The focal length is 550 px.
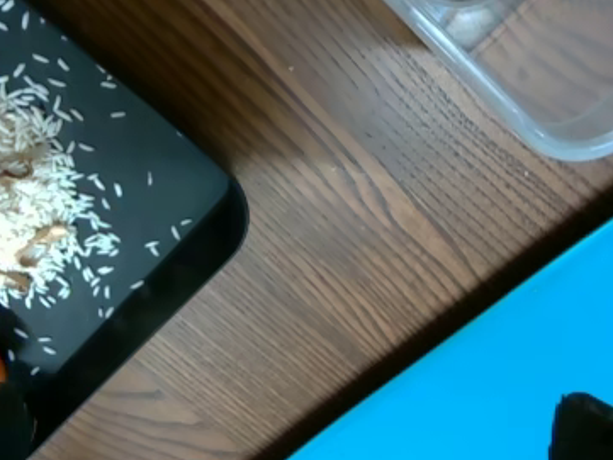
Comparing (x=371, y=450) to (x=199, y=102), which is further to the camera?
(x=371, y=450)

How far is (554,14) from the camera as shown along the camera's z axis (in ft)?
0.720

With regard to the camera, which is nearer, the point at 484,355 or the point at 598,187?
the point at 598,187

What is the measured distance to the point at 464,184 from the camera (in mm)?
248

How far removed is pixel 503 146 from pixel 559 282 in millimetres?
77

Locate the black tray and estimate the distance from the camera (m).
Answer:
(138,167), 0.233 m

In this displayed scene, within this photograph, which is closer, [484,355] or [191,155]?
[191,155]

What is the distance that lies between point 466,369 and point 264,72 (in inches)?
7.12

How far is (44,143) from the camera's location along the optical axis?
0.224 metres

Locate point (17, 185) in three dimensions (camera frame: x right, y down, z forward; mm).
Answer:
(-119, -18, 223)

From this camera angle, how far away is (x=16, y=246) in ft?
0.762

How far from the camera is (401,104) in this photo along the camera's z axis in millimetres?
232

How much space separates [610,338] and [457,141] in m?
0.137

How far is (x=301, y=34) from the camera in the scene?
21.8 cm

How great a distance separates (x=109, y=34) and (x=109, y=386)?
0.176 metres

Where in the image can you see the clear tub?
(562, 65)

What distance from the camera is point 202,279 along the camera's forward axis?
221 millimetres

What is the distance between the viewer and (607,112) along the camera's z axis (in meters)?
0.140

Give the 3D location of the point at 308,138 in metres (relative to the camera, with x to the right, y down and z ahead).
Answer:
(0.001, -0.039, 0.235)
